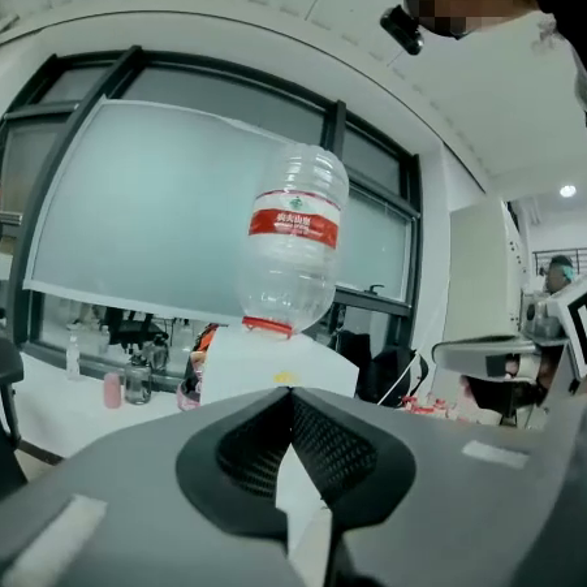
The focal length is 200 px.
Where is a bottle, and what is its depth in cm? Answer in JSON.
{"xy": [290, 260], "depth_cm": 37.9}
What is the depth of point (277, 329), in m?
0.38
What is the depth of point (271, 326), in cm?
38.4
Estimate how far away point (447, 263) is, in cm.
119.5
